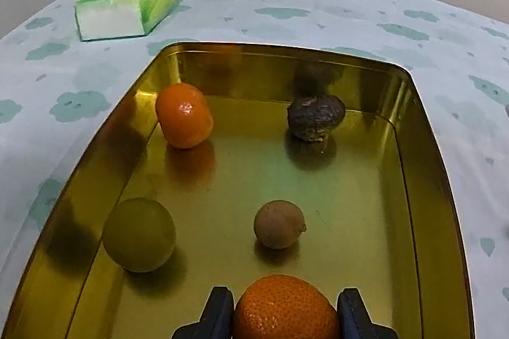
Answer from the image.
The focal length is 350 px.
Query: Could a parallel gripper set to 0.056 m close around the small tan fruit at x=280, y=223? (Y/N)
Result: Y
Query: Give your best guess for how wide the dark wrinkled fruit at x=311, y=119 is. Tell me briefly.
Result: Maybe 0.036 m.
Query: Give the 3D distance separating the large orange at x=283, y=324 and the small tan fruit at x=280, y=223. Tell me briefly.
Result: roughly 0.069 m
Query: Okay, the dark wrinkled fruit at x=311, y=119 versus the small tan fruit at x=280, y=223: which one's closer to the camera? Tell me briefly.
Result: The small tan fruit, by the look of it.
